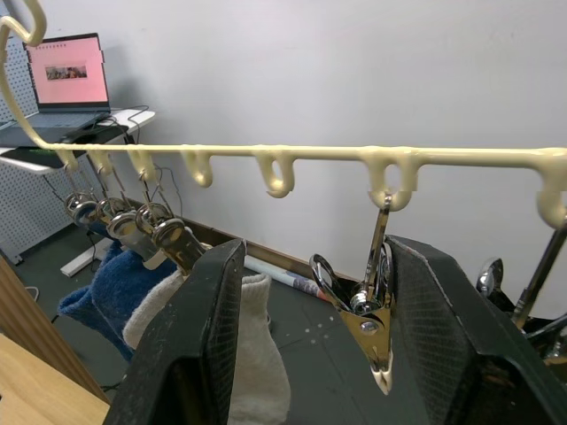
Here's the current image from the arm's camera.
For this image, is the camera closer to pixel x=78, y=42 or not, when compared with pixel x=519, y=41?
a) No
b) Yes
a

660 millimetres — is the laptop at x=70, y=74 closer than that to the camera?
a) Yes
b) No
b

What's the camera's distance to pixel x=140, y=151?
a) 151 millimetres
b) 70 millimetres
a

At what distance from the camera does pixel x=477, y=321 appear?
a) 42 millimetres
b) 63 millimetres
b

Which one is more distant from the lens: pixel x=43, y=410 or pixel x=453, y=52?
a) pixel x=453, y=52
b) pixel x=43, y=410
a

